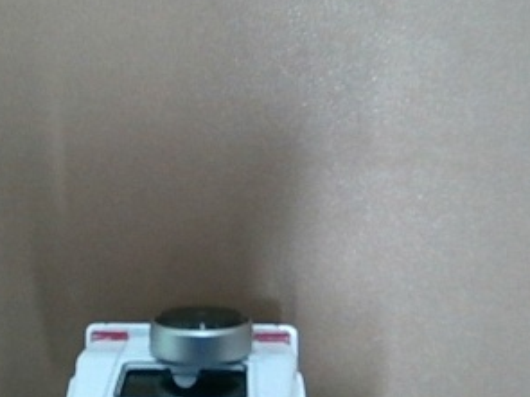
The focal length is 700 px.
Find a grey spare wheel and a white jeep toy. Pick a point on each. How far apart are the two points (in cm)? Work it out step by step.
Grey spare wheel: pixel (198, 335), depth: about 13.8 cm
White jeep toy: pixel (101, 379), depth: about 13.6 cm
Difference across the image: about 2.1 cm
Depth difference = 13.8 - 13.6 = 0.2 cm
Distance = sqrt(difference across the image^2 + depth difference^2) = sqrt(2.1^2 + 0.2^2) = 2.1 cm
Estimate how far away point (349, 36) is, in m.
0.17
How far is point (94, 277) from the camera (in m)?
0.17
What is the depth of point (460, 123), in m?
0.17
